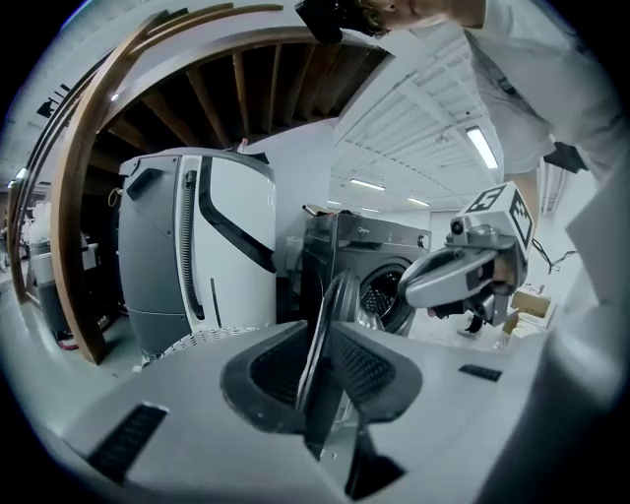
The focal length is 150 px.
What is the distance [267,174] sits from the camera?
1.780 feet

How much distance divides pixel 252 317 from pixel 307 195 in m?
1.699

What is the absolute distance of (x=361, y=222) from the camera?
53.7 cm

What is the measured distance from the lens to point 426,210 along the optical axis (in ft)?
17.836

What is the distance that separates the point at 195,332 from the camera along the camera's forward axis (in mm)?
409

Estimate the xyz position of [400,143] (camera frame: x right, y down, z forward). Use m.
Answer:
(1.568, -1.999, 2.206)

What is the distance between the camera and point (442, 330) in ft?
4.903

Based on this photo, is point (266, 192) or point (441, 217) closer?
point (266, 192)

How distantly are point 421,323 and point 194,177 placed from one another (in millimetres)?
2639

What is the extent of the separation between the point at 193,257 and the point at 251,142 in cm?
170.6

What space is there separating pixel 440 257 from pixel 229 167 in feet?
1.989

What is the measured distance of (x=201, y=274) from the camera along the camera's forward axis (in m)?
0.419

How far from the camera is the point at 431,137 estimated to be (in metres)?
1.759

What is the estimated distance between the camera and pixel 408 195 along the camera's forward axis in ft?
15.306

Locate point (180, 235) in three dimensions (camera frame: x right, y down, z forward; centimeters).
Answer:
(-43.5, -4.5, 37.6)

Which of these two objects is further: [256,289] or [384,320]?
[384,320]

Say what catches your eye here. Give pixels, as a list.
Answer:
- door [339, 292]
